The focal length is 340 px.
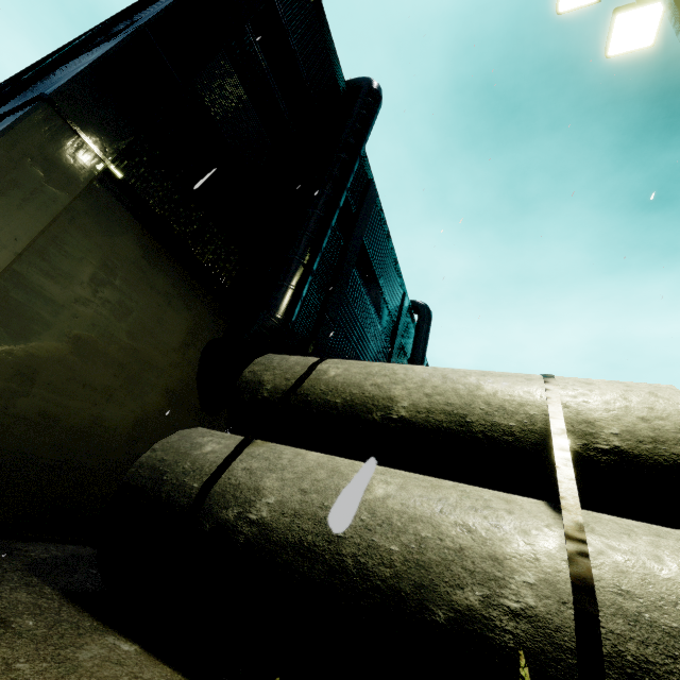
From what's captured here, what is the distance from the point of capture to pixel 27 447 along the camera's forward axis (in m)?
4.71

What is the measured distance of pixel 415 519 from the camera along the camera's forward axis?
107 inches

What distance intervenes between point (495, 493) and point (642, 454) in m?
1.45

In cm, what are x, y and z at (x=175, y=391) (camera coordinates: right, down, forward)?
(-330, 104, 684)

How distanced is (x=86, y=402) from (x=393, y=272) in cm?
1670

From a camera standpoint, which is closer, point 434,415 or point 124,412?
point 434,415

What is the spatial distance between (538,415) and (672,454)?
107 centimetres

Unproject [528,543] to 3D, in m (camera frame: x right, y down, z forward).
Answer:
(1.34, 1.45, 2.42)

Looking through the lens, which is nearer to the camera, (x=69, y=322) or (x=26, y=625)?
(x=26, y=625)

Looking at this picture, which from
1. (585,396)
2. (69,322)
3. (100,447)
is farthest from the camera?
(100,447)

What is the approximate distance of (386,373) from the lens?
4.72 metres

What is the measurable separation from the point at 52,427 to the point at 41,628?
319 cm

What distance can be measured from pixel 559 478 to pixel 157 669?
346 cm

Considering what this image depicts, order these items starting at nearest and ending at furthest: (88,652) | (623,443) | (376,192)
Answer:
(88,652) → (623,443) → (376,192)

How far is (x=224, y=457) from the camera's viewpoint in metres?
3.75

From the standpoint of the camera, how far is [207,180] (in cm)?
732

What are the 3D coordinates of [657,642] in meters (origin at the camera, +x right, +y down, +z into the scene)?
(1.76, 1.68, 1.89)

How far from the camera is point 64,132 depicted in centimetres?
477

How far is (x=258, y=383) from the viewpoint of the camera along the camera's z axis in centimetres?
523

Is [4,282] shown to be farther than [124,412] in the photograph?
No

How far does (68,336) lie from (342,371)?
4.15 meters

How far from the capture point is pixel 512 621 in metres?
2.11

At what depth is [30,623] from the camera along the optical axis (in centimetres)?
263
